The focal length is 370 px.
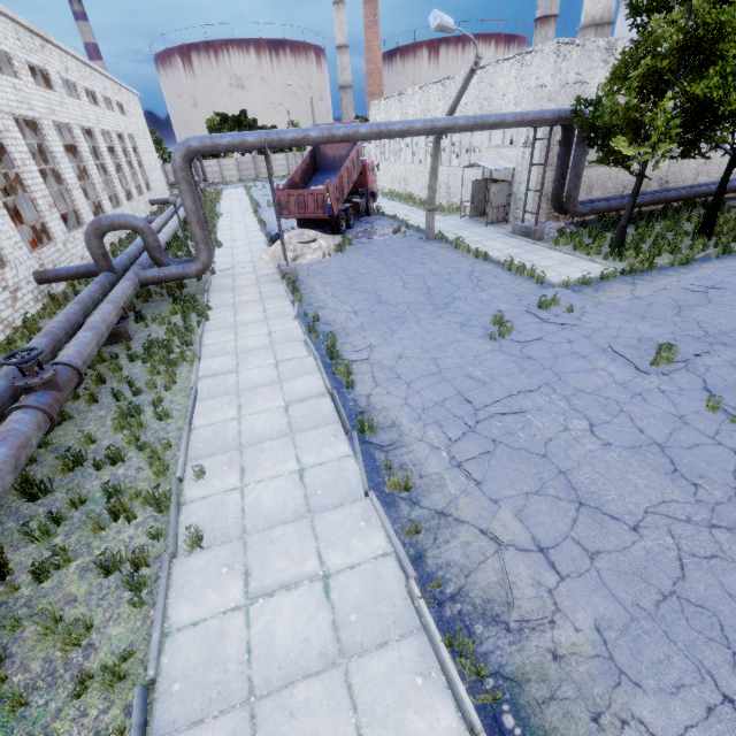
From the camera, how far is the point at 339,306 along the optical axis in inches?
505

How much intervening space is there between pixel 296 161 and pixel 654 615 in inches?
2475

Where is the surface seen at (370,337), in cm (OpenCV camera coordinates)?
(8, -88, 1067)

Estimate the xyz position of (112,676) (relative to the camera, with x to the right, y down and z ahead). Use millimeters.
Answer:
(-2766, 3338, 3979)

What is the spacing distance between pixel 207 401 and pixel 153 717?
5.70 meters

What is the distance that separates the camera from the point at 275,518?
572 cm

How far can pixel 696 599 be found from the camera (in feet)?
14.3

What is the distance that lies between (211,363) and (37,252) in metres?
12.4

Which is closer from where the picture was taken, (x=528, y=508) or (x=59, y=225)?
(x=528, y=508)

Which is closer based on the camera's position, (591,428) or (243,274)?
(591,428)

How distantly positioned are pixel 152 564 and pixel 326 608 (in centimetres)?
263

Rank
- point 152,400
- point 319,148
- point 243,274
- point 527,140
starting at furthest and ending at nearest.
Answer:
point 319,148
point 527,140
point 243,274
point 152,400

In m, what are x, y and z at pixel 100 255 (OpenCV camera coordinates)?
(-10.02, -4.20, 13.80)

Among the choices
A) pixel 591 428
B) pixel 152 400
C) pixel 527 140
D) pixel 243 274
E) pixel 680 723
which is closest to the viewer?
pixel 680 723

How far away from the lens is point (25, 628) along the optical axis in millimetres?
4617

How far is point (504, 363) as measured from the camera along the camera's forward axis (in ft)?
29.4

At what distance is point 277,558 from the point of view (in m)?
5.14

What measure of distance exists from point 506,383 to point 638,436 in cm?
255

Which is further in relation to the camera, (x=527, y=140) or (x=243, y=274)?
(x=527, y=140)

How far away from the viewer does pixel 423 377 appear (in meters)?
8.72

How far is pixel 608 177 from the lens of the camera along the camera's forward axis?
2041cm

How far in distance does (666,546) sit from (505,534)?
206 cm

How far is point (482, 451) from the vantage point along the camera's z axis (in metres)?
6.55
